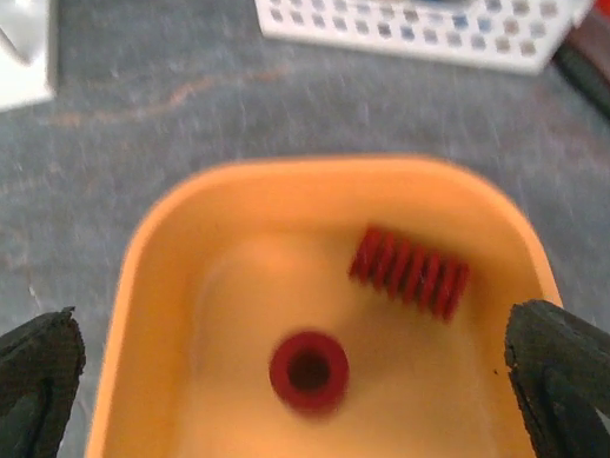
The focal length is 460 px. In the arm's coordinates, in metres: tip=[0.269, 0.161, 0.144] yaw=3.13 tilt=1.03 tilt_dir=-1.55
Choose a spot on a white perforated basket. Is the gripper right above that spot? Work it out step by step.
White perforated basket: at (524, 4)
Spot straight below the gripper: (296, 385)
Gap right in the picture ~ 0.127 m
Gap up in the picture ~ 0.186 m
Picture right, in the arm's axes = (cos(yaw), sin(yaw)) = (cos(3.13), sin(3.13)) = (-1.000, 0.012)
Picture up, in the arm's axes = (-sin(yaw), cos(yaw)) = (-0.012, -1.000)
Move = gap right * picture right + gap up * picture up = 0.127 * (-1.000, 0.012) + 0.186 * (-0.012, -1.000) = (-0.129, -0.184) m
New position = tip + move = (0.269, 0.161) + (-0.129, -0.184) = (0.140, -0.023) m
Distance to move = sqrt((-0.129)**2 + (-0.184)**2) = 0.225 m
Lined up (within 0.02 m)? 0.225 >= 0.02, so no
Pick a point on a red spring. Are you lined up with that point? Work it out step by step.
Red spring: at (415, 274)
Spot straight below the gripper: (296, 385)
Gap right in the picture ~ 0.053 m
Gap up in the picture ~ 0.049 m
Picture right, in the arm's axes = (cos(yaw), sin(yaw)) = (cos(3.13), sin(3.13)) = (-1.000, 0.012)
Picture up, in the arm's axes = (-sin(yaw), cos(yaw)) = (-0.012, -1.000)
Move = gap right * picture right + gap up * picture up = 0.053 * (-1.000, 0.012) + 0.049 * (-0.012, -1.000) = (-0.054, -0.048) m
New position = tip + move = (0.269, 0.161) + (-0.054, -0.048) = (0.215, 0.113) m
Distance to move = sqrt((-0.054)**2 + (-0.048)**2) = 0.072 m
Lined up (within 0.02 m)? 0.072 >= 0.02, so no
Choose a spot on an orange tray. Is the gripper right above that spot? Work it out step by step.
Orange tray: at (237, 263)
Spot straight below the gripper: (296, 385)
Gap right in the picture ~ -0.031 m
Gap up in the picture ~ 0.064 m
Picture right, in the arm's axes = (cos(yaw), sin(yaw)) = (cos(3.13), sin(3.13)) = (-1.000, 0.012)
Picture up, in the arm's axes = (-sin(yaw), cos(yaw)) = (-0.012, -1.000)
Move = gap right * picture right + gap up * picture up = -0.031 * (-1.000, 0.012) + 0.064 * (-0.012, -1.000) = (0.030, -0.064) m
New position = tip + move = (0.269, 0.161) + (0.030, -0.064) = (0.299, 0.097) m
Distance to move = sqrt(0.030**2 + (-0.064)**2) = 0.071 m
Lined up (within 0.02 m)? 0.071 >= 0.02, so no
